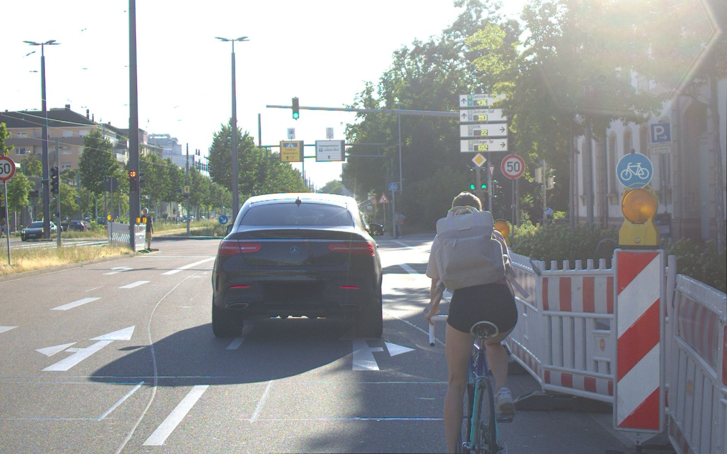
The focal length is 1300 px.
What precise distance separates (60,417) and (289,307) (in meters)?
4.91

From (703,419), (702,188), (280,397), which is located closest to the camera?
(703,419)

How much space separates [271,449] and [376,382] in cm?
337

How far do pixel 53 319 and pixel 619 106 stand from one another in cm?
1510

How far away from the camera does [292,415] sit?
9668 millimetres

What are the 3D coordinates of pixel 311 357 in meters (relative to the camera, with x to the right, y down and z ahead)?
(-0.52, 1.41, 13.61)

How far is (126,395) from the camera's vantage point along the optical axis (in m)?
10.7

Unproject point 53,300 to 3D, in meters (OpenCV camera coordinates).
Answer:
(-5.28, 1.33, 22.28)

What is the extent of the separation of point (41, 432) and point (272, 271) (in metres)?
5.52

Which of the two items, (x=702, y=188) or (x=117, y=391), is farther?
(x=702, y=188)

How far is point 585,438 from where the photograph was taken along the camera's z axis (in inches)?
345

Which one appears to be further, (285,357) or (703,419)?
(285,357)

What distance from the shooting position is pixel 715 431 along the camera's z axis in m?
6.09

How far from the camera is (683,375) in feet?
24.9

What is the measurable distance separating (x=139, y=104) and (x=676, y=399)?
149 feet

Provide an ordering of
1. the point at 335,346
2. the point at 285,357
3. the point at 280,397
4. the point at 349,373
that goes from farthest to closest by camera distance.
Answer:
the point at 335,346, the point at 285,357, the point at 349,373, the point at 280,397

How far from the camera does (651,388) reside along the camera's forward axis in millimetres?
7349

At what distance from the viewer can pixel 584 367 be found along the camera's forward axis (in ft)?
30.9

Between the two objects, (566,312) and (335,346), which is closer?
(566,312)

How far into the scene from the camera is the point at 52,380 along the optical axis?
11.7 metres

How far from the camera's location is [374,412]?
388 inches

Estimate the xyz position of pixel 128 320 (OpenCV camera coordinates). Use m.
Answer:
(-3.25, 1.37, 18.14)

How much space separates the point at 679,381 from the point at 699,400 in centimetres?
97
